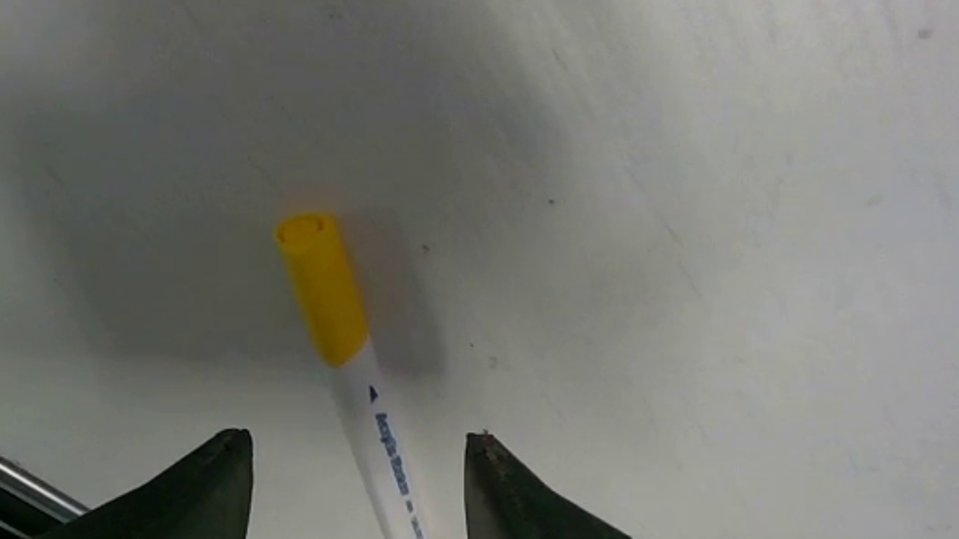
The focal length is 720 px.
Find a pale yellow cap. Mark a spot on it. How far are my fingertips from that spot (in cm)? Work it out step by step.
Where the fingertips would meet: at (354, 447), depth ≈ 14.9 cm
Pale yellow cap: at (310, 241), depth ≈ 13.5 cm
Forward = object depth - fingertip depth = 13.5 - 14.9 = -1.4 cm
Right of the fingertips ≈ -0.8 cm
Down from the fingertips ≈ -4.0 cm
Distance = √(forward² + right² + down²) = √((-1.4)² + (-0.8)² + (-4.0)²) = 4.3 cm
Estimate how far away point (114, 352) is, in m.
0.17
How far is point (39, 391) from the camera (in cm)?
18.1
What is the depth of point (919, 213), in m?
0.13
